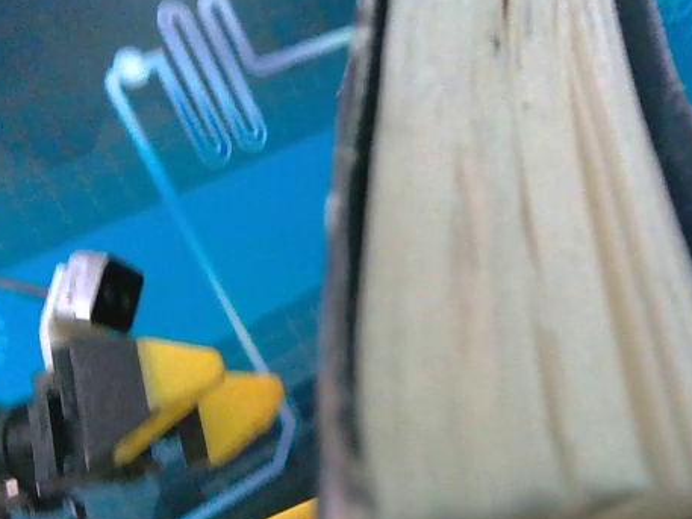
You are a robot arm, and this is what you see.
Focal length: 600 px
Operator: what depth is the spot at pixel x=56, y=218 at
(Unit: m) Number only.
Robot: 0.722
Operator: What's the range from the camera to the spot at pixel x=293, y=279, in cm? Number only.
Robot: 82.9
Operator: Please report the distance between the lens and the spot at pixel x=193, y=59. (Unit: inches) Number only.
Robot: 30.7
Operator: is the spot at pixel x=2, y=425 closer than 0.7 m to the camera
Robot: yep
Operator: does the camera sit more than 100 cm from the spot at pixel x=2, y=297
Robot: nope
